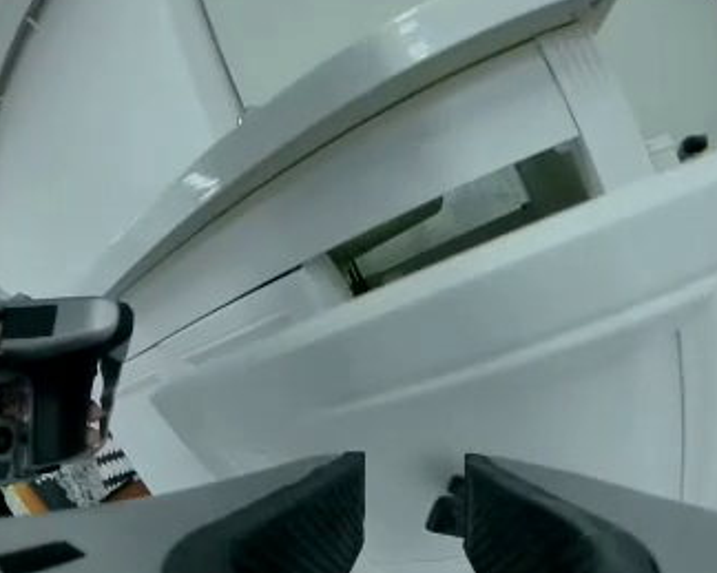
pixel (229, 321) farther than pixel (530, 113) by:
6.3 in
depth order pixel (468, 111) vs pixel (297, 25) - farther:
Pixel (297, 25)
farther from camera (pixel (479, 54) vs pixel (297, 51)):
Pixel (297, 51)
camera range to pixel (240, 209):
13.4 in
